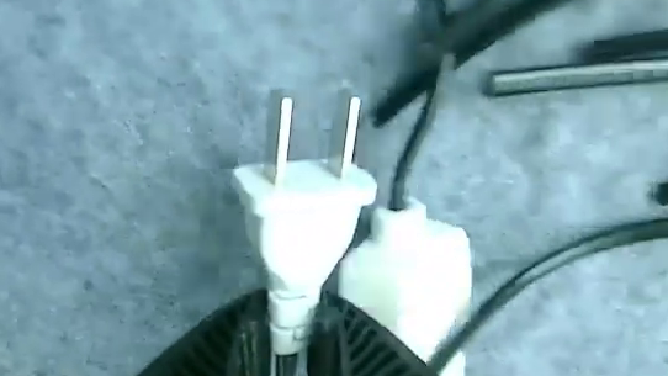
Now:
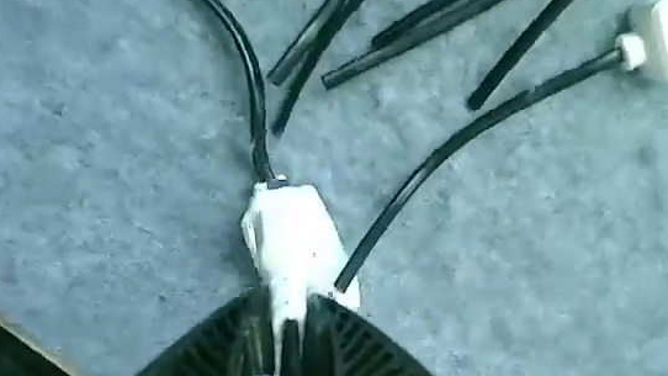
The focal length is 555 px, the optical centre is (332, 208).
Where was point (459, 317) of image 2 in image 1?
out of view
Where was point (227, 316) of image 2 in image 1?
on the gripper
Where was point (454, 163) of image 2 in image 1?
[588, 260]
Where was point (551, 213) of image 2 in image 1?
[663, 364]
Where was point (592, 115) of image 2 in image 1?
out of view
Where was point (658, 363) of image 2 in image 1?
out of view
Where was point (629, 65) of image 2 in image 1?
out of view
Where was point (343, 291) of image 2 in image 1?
out of view
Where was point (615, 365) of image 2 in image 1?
out of view
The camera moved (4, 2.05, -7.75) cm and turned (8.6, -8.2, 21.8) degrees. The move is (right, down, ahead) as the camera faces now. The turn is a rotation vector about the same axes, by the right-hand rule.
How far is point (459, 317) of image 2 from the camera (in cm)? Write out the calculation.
In image 1: out of view, so can't triangulate
Depth ≈ 22.1 cm
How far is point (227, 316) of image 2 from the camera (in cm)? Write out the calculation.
In image 1: it moves with the camera, so can't triangulate
Depth ≈ 11.8 cm
